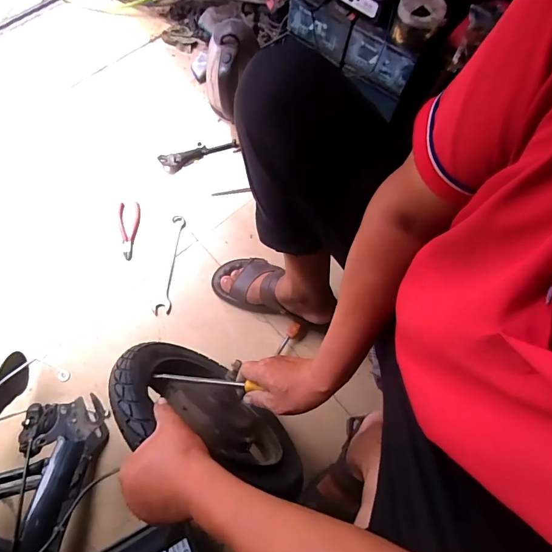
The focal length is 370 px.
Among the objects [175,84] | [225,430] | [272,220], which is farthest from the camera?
[175,84]

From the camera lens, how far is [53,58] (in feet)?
3.484

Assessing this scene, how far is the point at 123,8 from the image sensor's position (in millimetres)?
1105

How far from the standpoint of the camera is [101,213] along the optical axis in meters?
0.880

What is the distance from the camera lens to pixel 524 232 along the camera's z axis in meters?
0.213

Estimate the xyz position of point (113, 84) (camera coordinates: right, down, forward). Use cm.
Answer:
(-46.3, -54.6, 103.1)

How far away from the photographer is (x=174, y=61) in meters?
1.057

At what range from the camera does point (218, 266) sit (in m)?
0.872

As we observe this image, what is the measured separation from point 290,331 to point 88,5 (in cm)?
116.3

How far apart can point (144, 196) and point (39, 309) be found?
349 mm

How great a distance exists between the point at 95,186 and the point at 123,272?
0.739 ft

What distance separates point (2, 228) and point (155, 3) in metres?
0.779

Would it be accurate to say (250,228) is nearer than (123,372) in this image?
No

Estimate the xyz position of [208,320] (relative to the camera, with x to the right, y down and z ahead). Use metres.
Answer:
(-0.152, 0.100, 0.846)

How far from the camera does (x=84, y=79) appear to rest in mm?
1045

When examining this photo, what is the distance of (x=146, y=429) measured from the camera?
462 millimetres

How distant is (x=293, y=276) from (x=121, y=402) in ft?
1.063

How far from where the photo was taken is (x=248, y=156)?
1.419 ft

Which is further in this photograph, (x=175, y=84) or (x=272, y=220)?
(x=175, y=84)

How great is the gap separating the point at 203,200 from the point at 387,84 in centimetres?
50.4

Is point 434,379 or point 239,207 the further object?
point 239,207

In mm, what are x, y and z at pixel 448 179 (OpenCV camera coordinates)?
(134, -76, 285)

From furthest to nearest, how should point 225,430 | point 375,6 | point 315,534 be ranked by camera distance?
point 375,6 > point 225,430 > point 315,534
